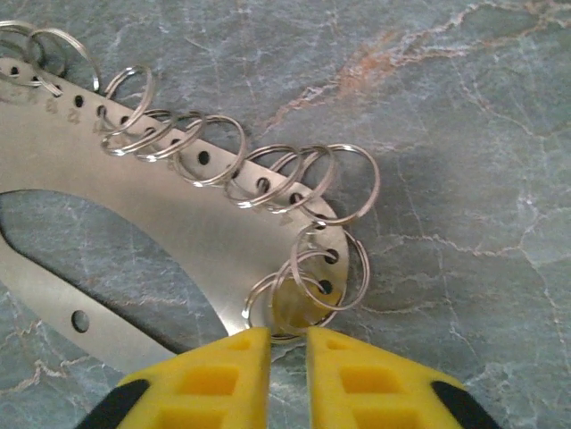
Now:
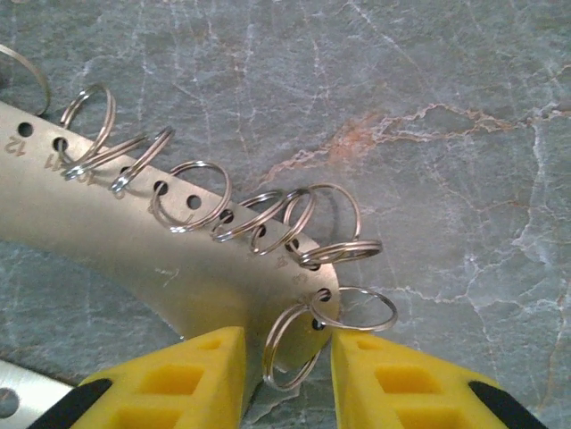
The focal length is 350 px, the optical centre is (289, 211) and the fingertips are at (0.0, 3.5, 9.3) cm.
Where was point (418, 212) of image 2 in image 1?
[451, 145]
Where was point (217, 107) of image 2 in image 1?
[224, 55]
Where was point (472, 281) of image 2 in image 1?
[529, 230]
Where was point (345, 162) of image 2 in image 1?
[358, 94]
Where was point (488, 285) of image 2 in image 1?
[554, 235]
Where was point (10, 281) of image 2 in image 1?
[81, 226]
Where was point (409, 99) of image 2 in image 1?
[439, 5]
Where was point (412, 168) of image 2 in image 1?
[443, 92]
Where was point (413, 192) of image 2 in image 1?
[444, 121]
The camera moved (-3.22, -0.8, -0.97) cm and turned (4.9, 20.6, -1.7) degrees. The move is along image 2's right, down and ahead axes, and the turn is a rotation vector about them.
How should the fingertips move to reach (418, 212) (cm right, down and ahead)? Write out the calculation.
In image 1: (451, 145)
Lens distortion: small
With the camera's turn undone = (451, 145) rotated by (-4.9, -20.6, 1.7) degrees = (315, 183)
Disparity in x = 315 - 418 = -103 px
Pixels from centre = 315 - 289 = 26 px
Depth = (focal length × move right - pixels from centre × move ahead) / disparity = (350 × (-3.22) - 26 × (-0.97)) / (-103) = (-1127 - (-25.22)) / (-103) = -1101.78 / (-103) = 10.7 cm
Right of the camera = (x - centre x) × depth / focal length = (418 - 289) × 10.7 / 350 = 3.9 cm
Down from the camera = (y - centre y) × depth / focal length = (212 - 211) × 10.7 / 350 = 0.0 cm
From the fingertips = (right, down, depth) - fingertips = (3.9, 0.0, 10.7) - (0.0, 3.5, 9.3) = (3.9, -3.5, 1.4) cm
Is that point where the fingertips would close? no
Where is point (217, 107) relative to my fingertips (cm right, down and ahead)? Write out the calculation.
In image 1: (224, 55)
Lens distortion: small
With the camera's turn undone = (224, 55) rotated by (-4.9, -20.6, 1.7) degrees = (88, 67)
Disparity in x = 88 - 217 = -129 px
Pixels from centre = 88 - 289 = -201 px
Depth = (focal length × move right - pixels from centre × move ahead) / disparity = (350 × (-3.22) - (-201) × (-0.97)) / (-129) = (-1127 - 194.97) / (-129) = -1321.97 / (-129) = 10.2 cm
Right of the camera = (x - centre x) × depth / focal length = (217 - 289) × 10.2 / 350 = -2.1 cm
Down from the camera = (y - centre y) × depth / focal length = (107 - 211) × 10.2 / 350 = -3.0 cm
From the fingertips = (right, down, depth) - fingertips = (-2.1, -3.0, 10.2) - (0.0, 3.5, 9.3) = (-2.1, -6.5, 0.9) cm
Is that point where the fingertips would close? no
